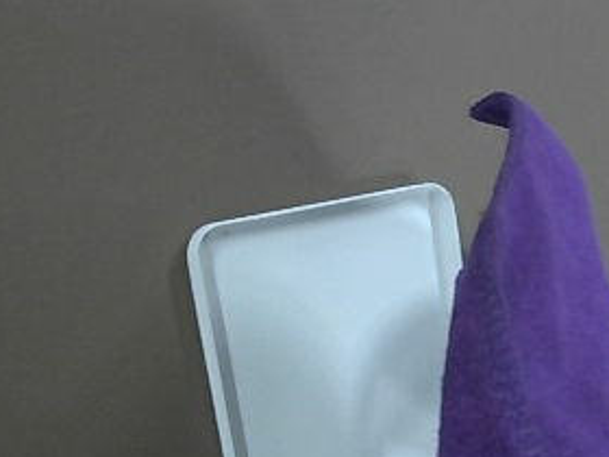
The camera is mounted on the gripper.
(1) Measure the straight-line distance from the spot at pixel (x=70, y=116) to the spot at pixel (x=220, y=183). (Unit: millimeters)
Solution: About 54 mm
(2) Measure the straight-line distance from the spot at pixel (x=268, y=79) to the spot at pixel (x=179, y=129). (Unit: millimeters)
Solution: About 38 mm
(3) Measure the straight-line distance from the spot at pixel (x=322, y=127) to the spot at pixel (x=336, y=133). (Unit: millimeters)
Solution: About 6 mm
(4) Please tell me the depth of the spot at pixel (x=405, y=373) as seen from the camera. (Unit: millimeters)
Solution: About 386 mm
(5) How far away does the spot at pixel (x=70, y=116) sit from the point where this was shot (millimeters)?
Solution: About 329 mm
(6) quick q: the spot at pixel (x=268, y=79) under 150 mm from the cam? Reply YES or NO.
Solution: NO
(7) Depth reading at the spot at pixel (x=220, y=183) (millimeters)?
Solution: About 352 mm
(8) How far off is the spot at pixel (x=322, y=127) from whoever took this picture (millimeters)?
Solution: About 371 mm
